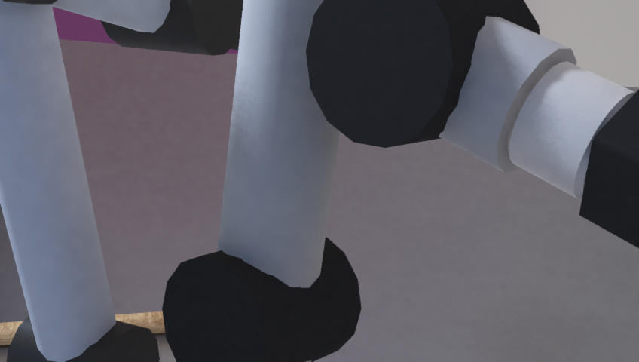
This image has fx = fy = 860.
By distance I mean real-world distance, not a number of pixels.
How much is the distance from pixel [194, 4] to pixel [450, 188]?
1.353 m
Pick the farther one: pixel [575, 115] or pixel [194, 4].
pixel [194, 4]
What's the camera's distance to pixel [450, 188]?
1.888 m
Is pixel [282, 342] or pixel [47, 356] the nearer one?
pixel [282, 342]
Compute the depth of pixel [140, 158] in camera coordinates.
2.007 m
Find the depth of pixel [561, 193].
1.911 m
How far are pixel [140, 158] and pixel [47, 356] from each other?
1.431 m
